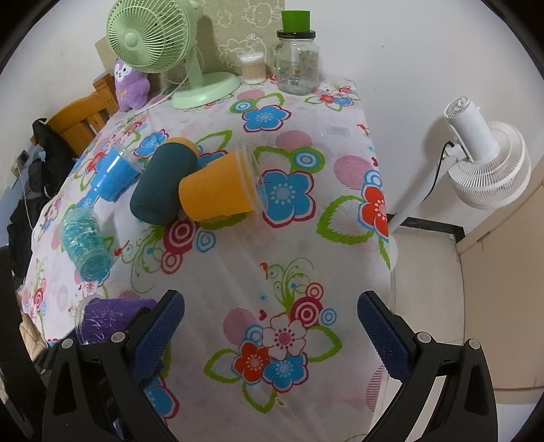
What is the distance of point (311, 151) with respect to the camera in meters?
0.275

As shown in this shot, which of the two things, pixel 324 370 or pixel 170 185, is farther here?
pixel 170 185

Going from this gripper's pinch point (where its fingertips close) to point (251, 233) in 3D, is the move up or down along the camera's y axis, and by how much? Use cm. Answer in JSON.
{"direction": "up", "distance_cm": 3.5}

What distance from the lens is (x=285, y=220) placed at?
0.229 metres

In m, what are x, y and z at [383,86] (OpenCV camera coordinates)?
(0.296, -0.384, 0.392)

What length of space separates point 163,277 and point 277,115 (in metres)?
0.308

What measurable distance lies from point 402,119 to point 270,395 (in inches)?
27.29

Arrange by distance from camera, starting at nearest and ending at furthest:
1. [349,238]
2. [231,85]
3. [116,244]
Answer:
[349,238], [116,244], [231,85]

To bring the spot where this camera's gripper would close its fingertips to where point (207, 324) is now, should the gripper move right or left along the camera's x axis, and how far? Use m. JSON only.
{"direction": "left", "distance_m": 0.062}

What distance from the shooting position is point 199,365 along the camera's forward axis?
0.545 feet

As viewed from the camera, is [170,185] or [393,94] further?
[393,94]

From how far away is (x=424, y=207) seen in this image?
807mm

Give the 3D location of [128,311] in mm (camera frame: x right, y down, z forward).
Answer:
(-122, 68, 141)

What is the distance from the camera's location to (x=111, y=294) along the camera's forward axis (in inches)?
8.02

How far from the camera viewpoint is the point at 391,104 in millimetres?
430

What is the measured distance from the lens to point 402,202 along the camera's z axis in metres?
0.790

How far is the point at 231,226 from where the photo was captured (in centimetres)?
23.1

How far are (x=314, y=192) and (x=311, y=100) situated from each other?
0.236m

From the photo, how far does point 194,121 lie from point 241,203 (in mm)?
266

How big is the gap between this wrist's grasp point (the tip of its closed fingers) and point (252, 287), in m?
0.074

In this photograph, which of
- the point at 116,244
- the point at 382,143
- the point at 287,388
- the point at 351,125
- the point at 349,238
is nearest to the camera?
the point at 287,388

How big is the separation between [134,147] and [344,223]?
41.2cm

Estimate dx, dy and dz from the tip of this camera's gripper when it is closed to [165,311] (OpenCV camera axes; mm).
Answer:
(-52, 2, -42)

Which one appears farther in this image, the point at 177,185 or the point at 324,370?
the point at 177,185

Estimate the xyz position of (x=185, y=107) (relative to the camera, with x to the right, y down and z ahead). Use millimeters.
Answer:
(-186, -275, 375)

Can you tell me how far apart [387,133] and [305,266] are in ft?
1.873

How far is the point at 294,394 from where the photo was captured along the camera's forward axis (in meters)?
0.148
